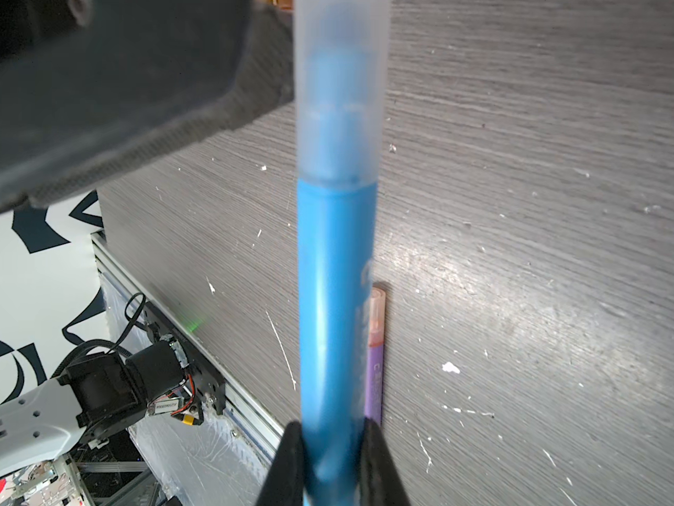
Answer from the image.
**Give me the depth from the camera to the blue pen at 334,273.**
6.3 cm

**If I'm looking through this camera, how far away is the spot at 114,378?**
42.2 cm

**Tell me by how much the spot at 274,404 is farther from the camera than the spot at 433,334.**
16.2 cm

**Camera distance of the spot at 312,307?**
6.7 cm

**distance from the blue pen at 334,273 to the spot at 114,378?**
46.5 cm

